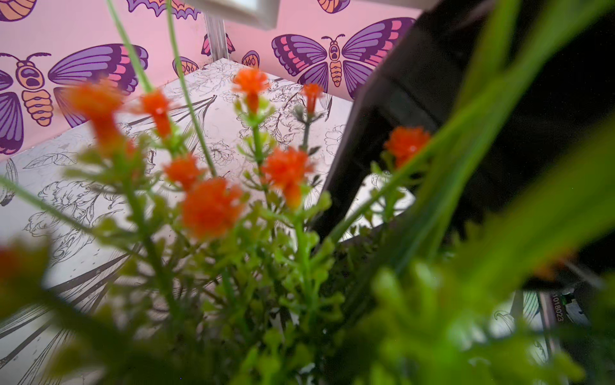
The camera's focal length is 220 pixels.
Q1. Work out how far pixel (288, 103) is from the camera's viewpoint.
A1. Somewhere near 46.8 cm.

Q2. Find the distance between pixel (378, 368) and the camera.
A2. It's roughly 5.4 cm from the lens.

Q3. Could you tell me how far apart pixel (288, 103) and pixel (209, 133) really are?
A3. I get 17.8 cm.

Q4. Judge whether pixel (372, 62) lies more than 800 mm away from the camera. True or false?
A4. false

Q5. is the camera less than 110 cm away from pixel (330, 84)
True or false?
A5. true

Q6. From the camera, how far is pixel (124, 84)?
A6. The camera is 44.4 cm from pixel (124, 84).

